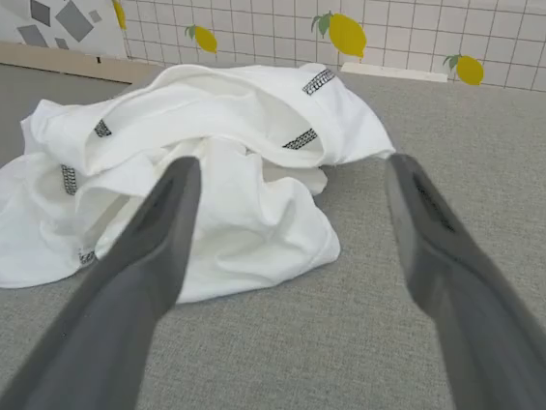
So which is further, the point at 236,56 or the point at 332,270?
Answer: The point at 236,56.
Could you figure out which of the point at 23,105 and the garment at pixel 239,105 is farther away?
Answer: The point at 23,105 lies farther out.
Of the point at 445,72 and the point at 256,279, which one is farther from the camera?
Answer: The point at 445,72 is the more distant one.
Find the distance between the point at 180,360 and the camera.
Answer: Somewhere near 25.7 cm.
